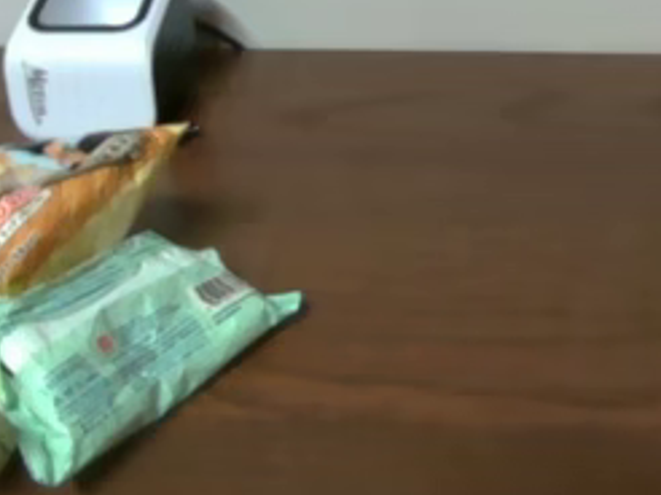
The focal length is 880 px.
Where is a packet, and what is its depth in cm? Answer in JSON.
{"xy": [111, 340], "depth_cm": 31.2}
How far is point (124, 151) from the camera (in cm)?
36.6
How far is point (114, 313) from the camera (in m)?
0.320
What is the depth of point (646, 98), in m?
0.538
